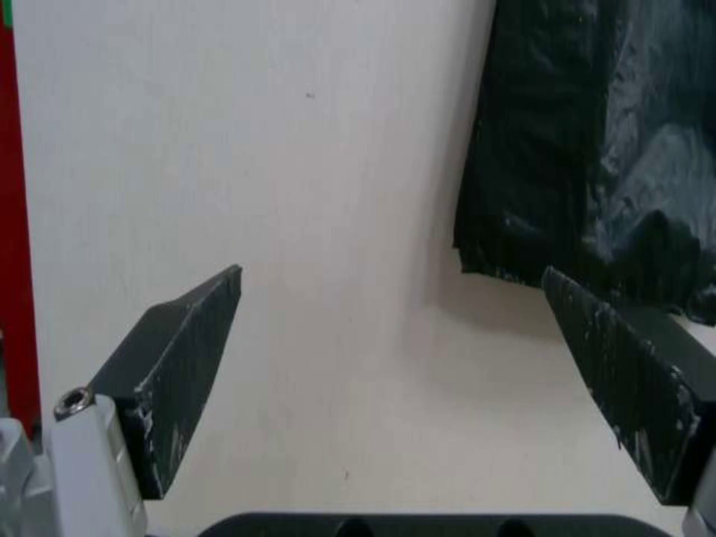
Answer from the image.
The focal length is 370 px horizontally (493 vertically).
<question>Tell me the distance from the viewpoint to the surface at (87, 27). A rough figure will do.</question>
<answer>31 cm</answer>
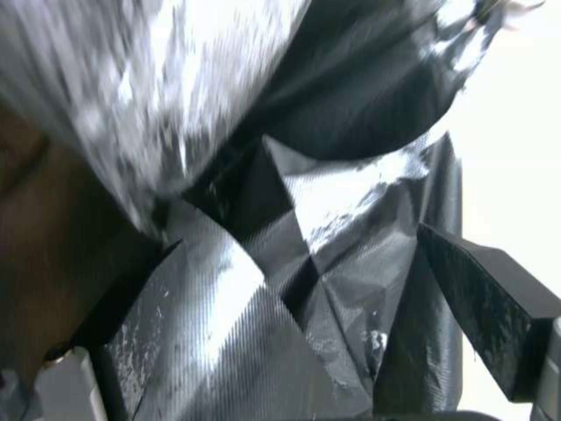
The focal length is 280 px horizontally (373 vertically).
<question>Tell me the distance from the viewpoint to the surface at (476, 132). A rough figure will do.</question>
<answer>18 cm</answer>
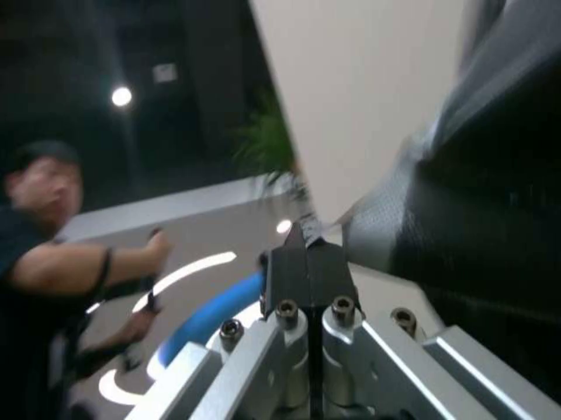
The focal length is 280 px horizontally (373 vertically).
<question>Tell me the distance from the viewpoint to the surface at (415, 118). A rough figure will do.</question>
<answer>36 cm</answer>
